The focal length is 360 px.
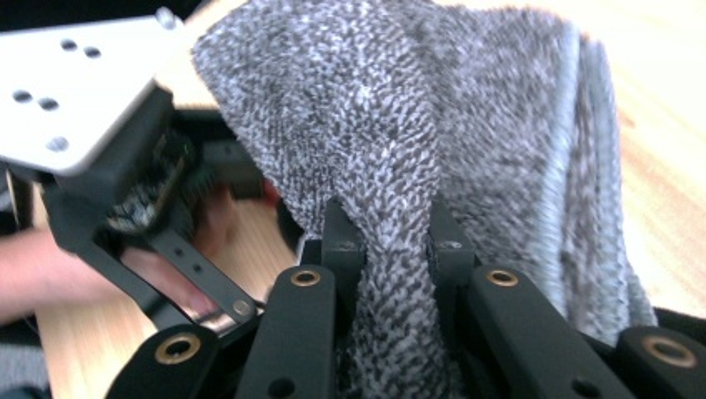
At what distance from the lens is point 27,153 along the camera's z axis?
10.6 centimetres

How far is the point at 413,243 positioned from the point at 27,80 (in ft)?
0.40

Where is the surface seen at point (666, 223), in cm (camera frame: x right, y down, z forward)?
(16.4, 1.3, 18.8)

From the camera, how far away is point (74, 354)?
25.6 centimetres

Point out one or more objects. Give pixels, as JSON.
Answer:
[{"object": "grey knit cloth", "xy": [433, 125]}]

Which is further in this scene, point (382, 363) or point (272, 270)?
point (272, 270)

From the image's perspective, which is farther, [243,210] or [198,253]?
[243,210]

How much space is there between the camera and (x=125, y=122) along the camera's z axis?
132 mm

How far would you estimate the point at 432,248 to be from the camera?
0.08 metres

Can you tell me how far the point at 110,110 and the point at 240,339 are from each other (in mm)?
96

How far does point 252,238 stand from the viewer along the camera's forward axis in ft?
0.81

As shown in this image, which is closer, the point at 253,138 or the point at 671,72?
the point at 253,138

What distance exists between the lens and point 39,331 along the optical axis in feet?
0.89

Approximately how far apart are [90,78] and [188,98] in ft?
0.68

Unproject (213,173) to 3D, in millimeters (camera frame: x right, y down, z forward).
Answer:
(-66, -12, 172)

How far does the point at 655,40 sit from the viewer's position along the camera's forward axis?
21.8cm

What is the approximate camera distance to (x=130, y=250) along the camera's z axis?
0.15 m

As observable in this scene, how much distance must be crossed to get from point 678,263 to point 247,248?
245 mm
